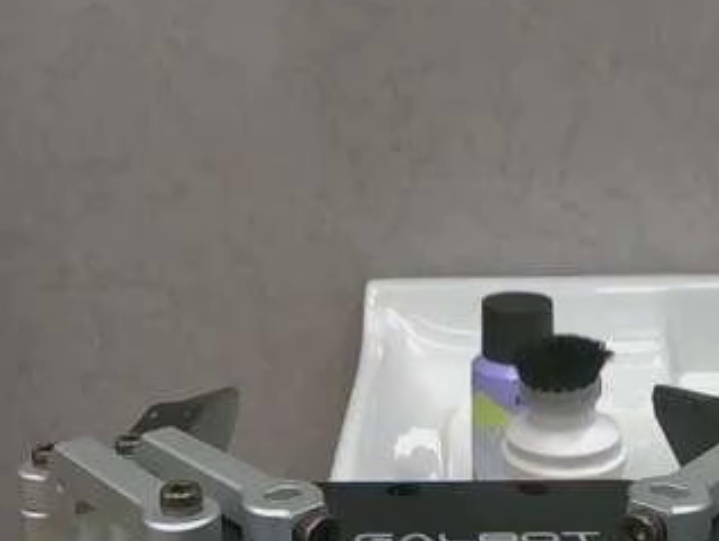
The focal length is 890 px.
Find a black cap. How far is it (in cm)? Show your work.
Position in the image: (516, 318)
Edge pixels: (482, 328), (552, 328)
Size in pixels = 552 - 482 = 70 px
True size ≈ 3.3 cm
Distance from the camera = focal length * true size / size in pixels = 890 * 3.3 / 70 = 42.0 cm
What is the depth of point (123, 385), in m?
0.686
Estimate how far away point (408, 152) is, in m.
0.646
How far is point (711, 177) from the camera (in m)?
0.643
